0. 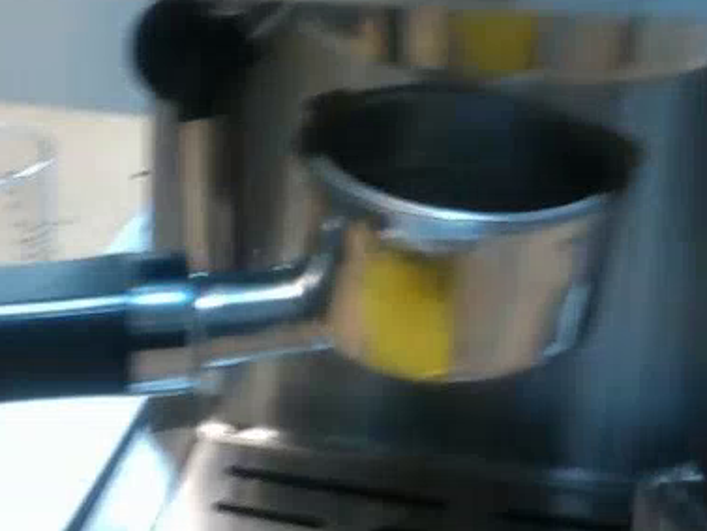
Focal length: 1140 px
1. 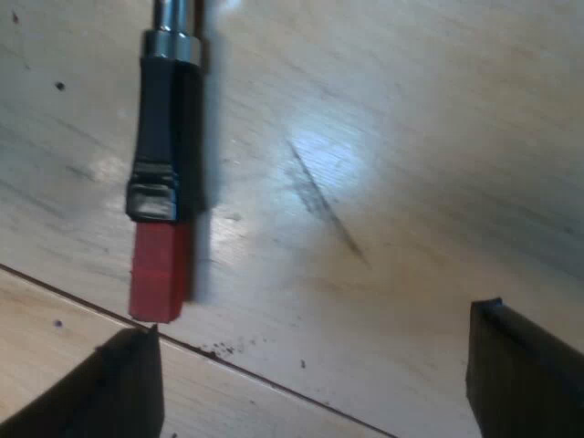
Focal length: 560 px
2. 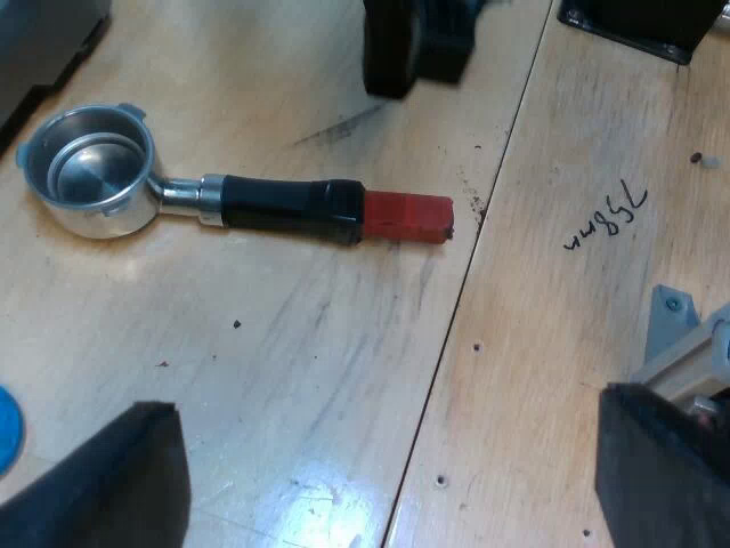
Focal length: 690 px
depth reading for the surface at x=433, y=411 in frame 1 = 27.0 centimeters
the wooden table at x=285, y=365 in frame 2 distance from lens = 33.5 centimeters
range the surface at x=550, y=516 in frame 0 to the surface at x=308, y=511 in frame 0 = 6.9 centimeters
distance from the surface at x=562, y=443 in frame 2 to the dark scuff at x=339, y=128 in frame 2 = 21.5 centimeters
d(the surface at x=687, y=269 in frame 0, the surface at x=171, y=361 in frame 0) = 16.0 centimeters
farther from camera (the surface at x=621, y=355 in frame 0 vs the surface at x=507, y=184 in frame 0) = the surface at x=621, y=355 in frame 0
